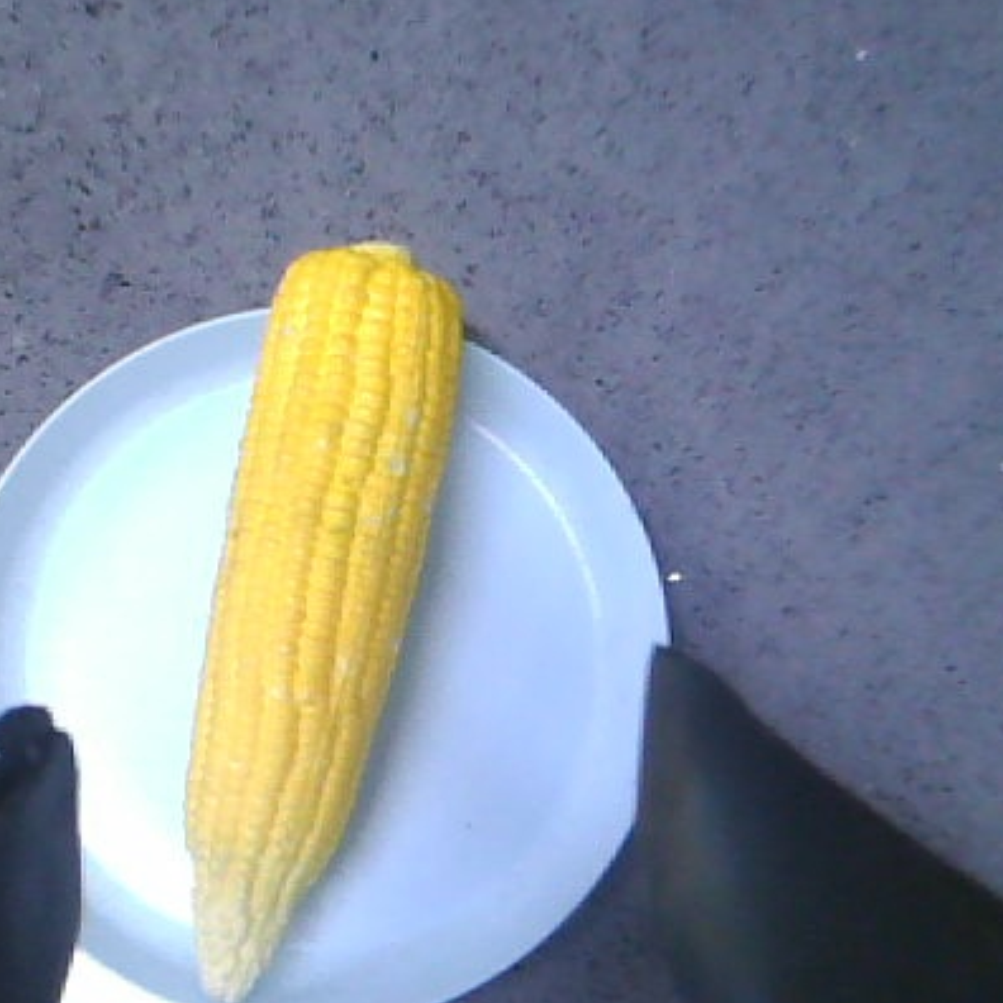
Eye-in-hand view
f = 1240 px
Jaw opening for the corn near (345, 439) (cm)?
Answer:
4.5 cm.
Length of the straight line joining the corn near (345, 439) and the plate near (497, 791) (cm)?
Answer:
10.1 cm.
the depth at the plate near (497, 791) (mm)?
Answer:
320 mm.
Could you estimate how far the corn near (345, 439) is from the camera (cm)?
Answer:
29.3 cm.
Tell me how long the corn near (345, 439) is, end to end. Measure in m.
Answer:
0.184 m.
